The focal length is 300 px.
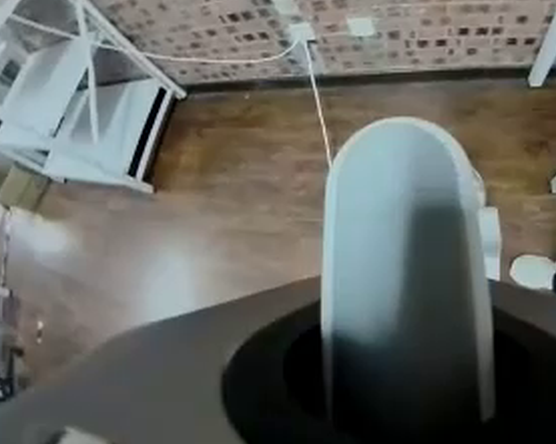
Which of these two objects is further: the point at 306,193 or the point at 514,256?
the point at 306,193

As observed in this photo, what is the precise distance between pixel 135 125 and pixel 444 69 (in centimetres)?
156.4

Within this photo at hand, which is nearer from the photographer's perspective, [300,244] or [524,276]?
[524,276]

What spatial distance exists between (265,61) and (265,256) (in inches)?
33.16

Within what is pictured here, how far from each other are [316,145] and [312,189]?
0.665 ft

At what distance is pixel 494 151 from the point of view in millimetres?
975

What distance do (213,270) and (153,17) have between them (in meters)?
1.088

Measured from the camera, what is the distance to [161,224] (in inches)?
63.27

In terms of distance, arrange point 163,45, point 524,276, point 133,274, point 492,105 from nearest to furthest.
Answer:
point 524,276, point 492,105, point 163,45, point 133,274

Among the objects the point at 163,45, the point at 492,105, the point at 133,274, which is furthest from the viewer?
the point at 133,274

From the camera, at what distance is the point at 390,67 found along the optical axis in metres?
1.123

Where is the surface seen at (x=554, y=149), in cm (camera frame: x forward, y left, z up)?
(85.5, -107.2, 21.6)

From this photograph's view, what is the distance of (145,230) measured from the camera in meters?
1.646

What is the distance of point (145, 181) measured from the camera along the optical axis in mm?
1692

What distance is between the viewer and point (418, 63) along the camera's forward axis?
1051 millimetres

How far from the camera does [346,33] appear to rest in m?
0.987

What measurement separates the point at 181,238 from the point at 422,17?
140.2cm

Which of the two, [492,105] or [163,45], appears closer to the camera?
[492,105]

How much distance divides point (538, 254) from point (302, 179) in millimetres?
987

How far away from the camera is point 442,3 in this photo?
28.07 inches

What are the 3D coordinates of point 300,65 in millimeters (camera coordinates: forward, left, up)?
(1265, -65, 688)

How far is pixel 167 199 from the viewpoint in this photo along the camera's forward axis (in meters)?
1.622

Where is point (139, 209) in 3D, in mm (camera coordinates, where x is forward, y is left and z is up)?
(1697, 724, 36)
